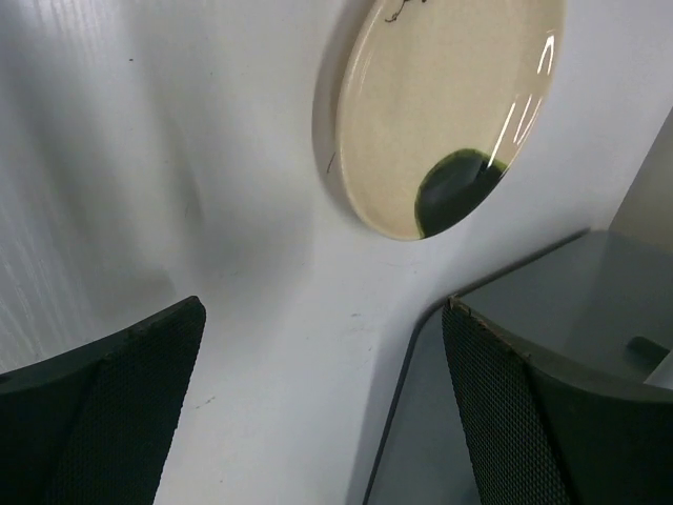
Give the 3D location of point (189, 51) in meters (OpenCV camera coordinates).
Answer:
(-0.047, -0.066, 0.131)

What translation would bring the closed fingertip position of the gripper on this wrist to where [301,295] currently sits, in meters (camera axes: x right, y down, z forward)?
(-0.013, 0.004, 0.075)

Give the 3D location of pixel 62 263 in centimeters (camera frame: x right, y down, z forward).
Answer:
(-9.4, 0.2, 14.0)

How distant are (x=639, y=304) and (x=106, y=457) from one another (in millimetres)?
362

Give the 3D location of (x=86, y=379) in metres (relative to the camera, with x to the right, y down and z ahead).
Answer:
(-0.049, 0.024, 0.079)

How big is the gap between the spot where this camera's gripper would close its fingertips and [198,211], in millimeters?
60

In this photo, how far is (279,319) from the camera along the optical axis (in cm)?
22.3

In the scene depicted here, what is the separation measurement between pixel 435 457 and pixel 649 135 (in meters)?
0.40

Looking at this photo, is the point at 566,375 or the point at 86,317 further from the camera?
the point at 86,317

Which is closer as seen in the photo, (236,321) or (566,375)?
(566,375)

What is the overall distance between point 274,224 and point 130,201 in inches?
2.47

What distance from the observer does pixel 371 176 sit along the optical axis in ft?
0.68

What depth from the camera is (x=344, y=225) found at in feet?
0.71

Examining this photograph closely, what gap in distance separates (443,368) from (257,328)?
0.14 m

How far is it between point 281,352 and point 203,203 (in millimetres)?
111

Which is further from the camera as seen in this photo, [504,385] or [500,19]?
[500,19]

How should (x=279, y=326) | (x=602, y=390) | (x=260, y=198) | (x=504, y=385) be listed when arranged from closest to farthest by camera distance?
(x=602, y=390), (x=504, y=385), (x=260, y=198), (x=279, y=326)

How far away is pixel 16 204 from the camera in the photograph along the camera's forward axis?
0.12 meters

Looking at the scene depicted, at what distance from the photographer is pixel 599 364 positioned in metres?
0.26

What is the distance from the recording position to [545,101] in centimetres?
27.4

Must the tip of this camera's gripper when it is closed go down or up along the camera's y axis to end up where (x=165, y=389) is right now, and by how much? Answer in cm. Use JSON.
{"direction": "down", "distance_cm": 2.1}

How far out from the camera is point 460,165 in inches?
9.46

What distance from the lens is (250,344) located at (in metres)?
0.22

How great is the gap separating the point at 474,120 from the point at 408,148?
0.05 m

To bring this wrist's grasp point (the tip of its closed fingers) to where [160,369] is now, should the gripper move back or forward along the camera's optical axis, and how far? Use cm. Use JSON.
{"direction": "back", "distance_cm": 3.8}

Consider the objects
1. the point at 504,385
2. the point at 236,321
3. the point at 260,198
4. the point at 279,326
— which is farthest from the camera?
the point at 279,326

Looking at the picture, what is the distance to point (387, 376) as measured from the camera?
34.2 centimetres
